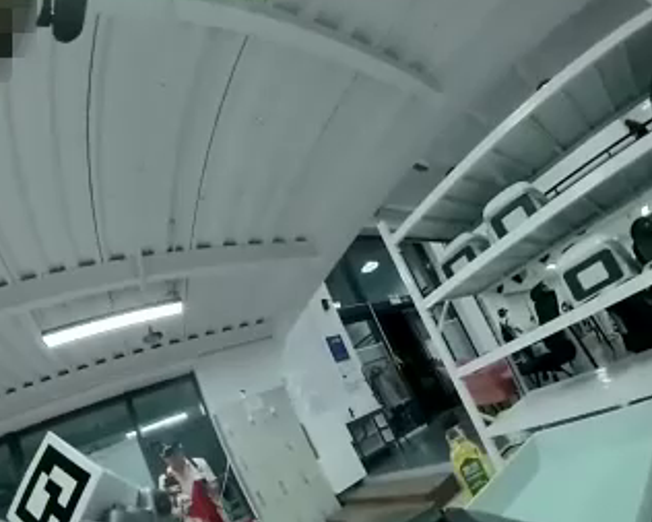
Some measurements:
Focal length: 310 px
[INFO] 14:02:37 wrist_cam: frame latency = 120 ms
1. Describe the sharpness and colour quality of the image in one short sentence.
The image is rather soft and grainy, with muted, slightly greenish colours.
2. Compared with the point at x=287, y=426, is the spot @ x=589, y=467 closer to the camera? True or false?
true
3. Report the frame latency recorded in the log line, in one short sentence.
The frame latency was 120 ms.
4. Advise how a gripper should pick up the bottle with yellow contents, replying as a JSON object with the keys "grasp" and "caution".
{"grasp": "Close gently around the middle of the body and keep it upright", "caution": "Avoid squeezing hard, as it may deform or leak"}
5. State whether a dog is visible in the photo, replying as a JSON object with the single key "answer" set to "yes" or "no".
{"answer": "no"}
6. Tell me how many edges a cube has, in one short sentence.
A cube has 12 edges.
